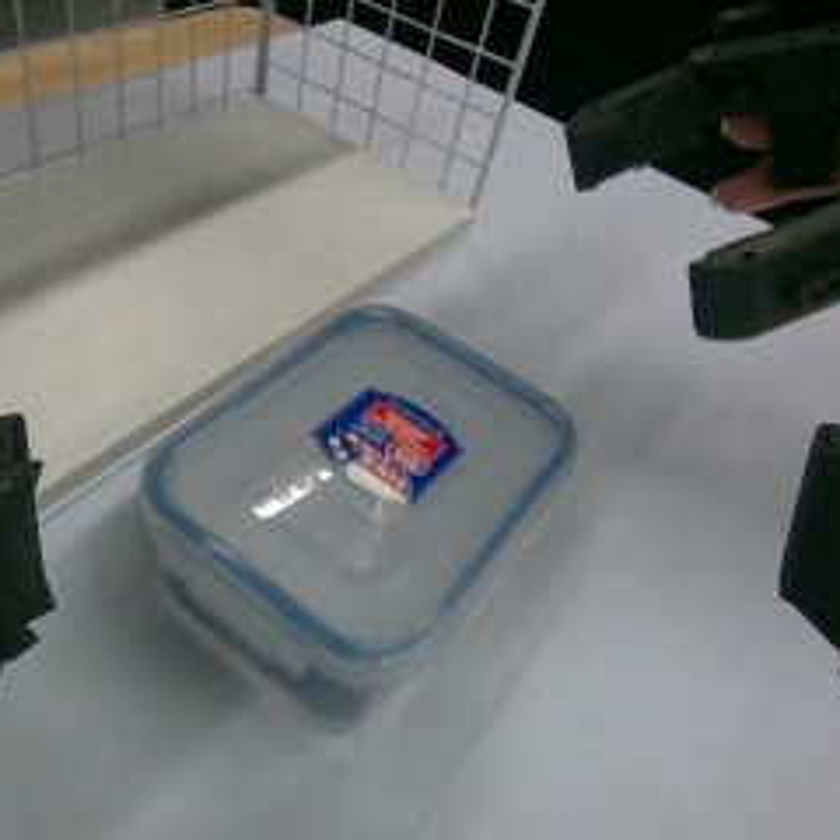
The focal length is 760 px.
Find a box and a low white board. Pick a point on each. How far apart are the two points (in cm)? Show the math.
Box: pixel (358, 498), depth ≈ 21.0 cm
Low white board: pixel (36, 281), depth ≈ 30.2 cm
Offset in the image plane ≈ 14.8 cm
Depth offset = 30.2 − 21.0 = 9.2 cm
Total distance = √(offset in the image plane² + depth offset²) = √(14.8² + 9.2²) = 17.4 cm
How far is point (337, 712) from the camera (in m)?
0.220
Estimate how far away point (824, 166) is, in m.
0.234
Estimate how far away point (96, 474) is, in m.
0.257
